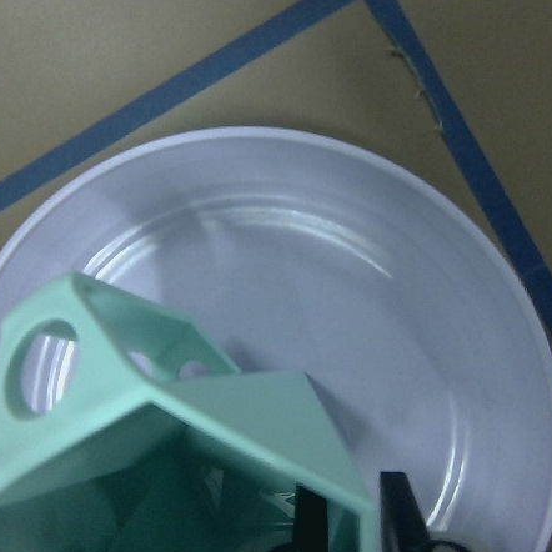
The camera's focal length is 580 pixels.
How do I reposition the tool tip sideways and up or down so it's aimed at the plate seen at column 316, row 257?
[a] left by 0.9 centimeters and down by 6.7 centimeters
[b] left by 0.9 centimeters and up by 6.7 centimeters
b
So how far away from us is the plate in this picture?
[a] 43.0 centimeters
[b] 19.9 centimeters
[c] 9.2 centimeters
b
